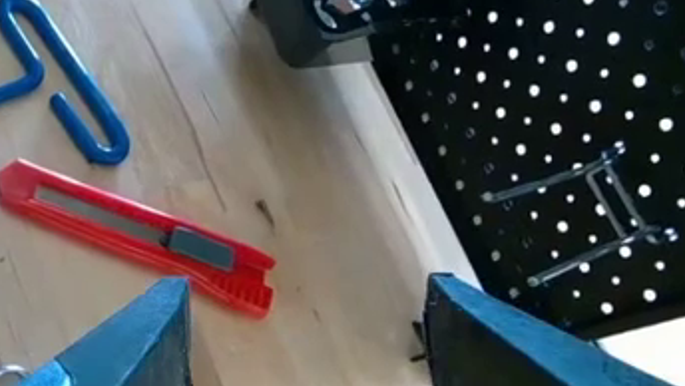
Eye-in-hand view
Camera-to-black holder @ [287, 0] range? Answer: 13.8 in.
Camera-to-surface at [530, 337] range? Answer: 3.3 in.
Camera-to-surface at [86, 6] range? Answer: 13.7 in.
